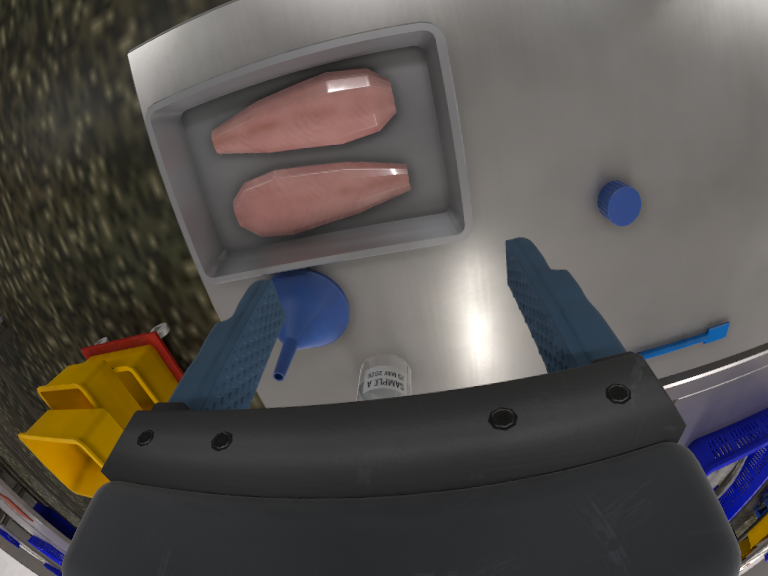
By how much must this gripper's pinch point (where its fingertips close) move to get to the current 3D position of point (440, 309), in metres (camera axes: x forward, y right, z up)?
(0.309, 0.067, -0.029)

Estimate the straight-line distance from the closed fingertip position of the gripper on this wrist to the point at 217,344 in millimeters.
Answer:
71

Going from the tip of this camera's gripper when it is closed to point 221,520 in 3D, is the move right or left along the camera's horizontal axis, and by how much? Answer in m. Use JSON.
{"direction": "left", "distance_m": 0.027}

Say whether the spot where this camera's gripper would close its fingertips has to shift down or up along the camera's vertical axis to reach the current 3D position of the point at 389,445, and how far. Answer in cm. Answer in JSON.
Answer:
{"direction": "down", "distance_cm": 2.8}

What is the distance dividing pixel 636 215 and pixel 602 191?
0.049 metres

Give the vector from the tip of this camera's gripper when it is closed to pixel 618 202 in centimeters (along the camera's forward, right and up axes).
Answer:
(20.1, 25.3, 9.0)

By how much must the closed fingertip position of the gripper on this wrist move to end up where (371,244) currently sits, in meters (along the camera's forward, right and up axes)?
(0.223, -0.014, 0.040)

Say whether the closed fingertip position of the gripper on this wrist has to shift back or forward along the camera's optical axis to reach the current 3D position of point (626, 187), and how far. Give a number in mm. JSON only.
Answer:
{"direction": "forward", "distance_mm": 192}

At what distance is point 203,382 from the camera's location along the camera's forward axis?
9.9 centimetres

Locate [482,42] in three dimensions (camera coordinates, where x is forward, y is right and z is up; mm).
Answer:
(308, 95, 238)

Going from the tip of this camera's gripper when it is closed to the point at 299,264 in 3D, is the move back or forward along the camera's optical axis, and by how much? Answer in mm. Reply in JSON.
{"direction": "forward", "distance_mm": 229}

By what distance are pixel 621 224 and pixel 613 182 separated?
1.90 inches

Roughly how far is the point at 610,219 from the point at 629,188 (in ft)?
0.137

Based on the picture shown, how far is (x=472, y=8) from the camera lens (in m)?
0.290

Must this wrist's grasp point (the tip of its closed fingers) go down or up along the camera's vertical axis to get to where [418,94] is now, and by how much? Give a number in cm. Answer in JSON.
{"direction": "up", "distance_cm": 18.5}

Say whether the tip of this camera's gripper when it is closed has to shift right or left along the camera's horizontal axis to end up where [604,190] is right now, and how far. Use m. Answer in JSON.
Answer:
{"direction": "right", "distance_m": 0.244}

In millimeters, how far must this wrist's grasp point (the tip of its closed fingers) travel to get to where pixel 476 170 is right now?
269

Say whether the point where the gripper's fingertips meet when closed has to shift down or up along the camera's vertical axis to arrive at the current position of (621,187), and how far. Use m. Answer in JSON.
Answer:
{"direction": "up", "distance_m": 0.105}

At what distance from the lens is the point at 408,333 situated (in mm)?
481

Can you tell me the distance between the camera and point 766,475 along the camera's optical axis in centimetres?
59.5
